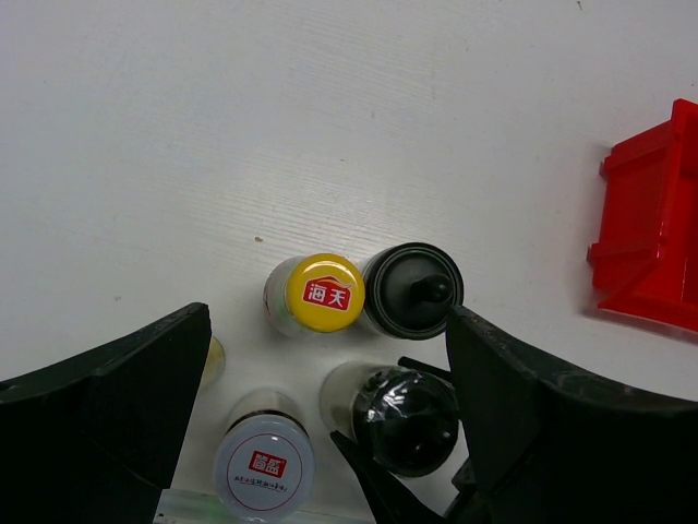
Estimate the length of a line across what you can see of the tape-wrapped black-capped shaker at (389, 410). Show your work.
True span ≈ 5.2 cm
Endpoints: (368, 454), (410, 370)
Apparent span = √((410 - 368)² + (454 - 370)²) = 94 px
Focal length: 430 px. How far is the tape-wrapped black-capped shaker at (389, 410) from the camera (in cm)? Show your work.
Depth = focal length × true span / apparent span = 430 × 5.2 / 94 = 23.8 cm
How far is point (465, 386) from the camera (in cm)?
12.6
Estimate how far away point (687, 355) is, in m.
0.415
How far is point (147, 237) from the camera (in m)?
0.341
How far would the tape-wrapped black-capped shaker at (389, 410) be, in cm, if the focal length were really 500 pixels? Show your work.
Depth = focal length × true span / apparent span = 500 × 5.2 / 94 = 27.7 cm
